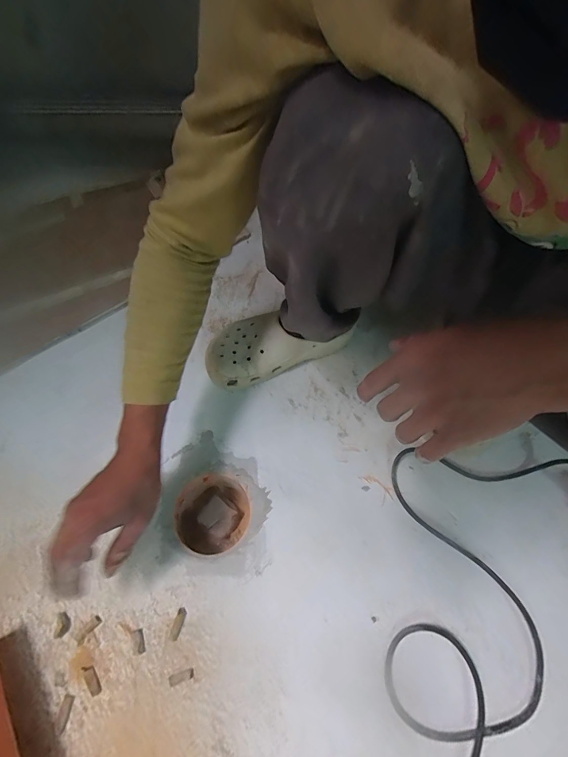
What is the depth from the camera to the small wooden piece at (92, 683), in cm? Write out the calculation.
Opposite edges: (84, 666), (96, 696)
Real span across the view ≈ 3.5 cm
Span in pixels = √((96 − 84)² + (696 − 666)²) = 32 px
Focal length ≈ 360 px
Depth = focal length × real span / span in pixels = 360 × 3.5 / 32 = 39.4 cm
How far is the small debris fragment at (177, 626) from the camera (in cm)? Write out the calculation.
Opposite edges: (184, 607), (172, 641)
Real span across the view ≈ 4.3 cm
Span in pixels = √((184 − 172)² + (641 − 607)²) = 36 px
Depth = focal length × real span / span in pixels = 360 × 4.3 / 36 = 43.0 cm
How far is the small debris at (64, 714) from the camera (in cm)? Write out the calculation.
Opposite edges: (70, 694), (57, 734)
Real span across the view ≈ 4.5 cm
Span in pixels = √((70 − 57)² + (734 − 694)²) = 42 px
Depth = focal length × real span / span in pixels = 360 × 4.5 / 42 = 38.6 cm
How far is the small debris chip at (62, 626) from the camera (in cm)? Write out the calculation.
Opposite edges: (65, 611), (59, 638)
Real span across the view ≈ 3.1 cm
Span in pixels = √((65 − 59)² + (638 − 611)²) = 28 px
Depth = focal length × real span / span in pixels = 360 × 3.1 / 28 = 39.9 cm
